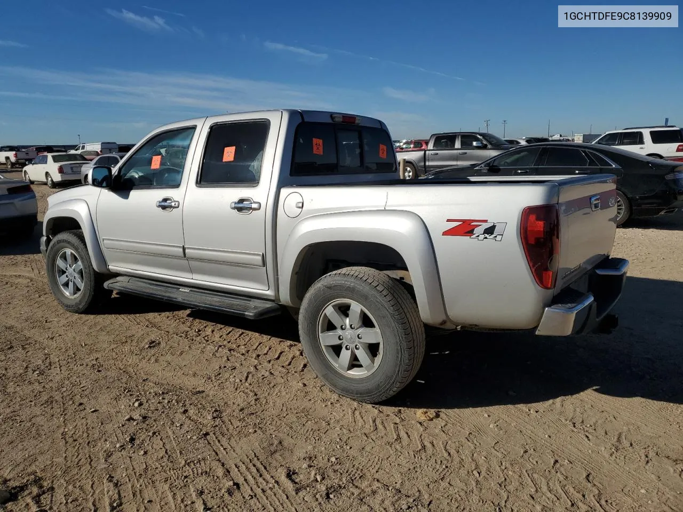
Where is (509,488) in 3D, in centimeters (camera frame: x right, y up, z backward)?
(83, -115, -269)

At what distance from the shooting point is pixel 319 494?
8.77 ft

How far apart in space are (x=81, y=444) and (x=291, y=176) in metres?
2.18

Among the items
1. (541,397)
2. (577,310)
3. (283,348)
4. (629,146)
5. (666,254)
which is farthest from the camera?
(629,146)

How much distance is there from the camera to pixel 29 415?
347 cm

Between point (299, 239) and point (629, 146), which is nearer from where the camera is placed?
point (299, 239)

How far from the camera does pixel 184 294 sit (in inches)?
179

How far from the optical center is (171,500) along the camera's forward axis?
103 inches

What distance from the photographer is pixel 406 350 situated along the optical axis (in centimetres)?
326

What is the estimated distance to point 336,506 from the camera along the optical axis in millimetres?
2574

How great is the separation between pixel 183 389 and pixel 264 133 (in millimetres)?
1969

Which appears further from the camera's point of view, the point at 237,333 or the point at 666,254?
the point at 666,254

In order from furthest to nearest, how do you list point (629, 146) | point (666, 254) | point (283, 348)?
point (629, 146) → point (666, 254) → point (283, 348)

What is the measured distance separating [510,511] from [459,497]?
0.79ft

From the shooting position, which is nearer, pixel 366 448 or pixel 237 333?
pixel 366 448

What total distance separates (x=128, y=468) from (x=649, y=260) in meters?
7.03

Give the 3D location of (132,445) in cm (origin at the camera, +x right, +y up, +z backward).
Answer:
(-120, -108, -310)

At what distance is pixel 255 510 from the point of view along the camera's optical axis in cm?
256

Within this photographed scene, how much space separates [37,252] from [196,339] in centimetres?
602

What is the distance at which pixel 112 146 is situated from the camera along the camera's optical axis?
124ft

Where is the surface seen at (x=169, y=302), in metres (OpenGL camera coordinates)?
(-1.44, -0.39, -4.54)

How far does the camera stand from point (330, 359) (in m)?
3.63

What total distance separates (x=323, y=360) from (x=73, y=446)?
155 cm
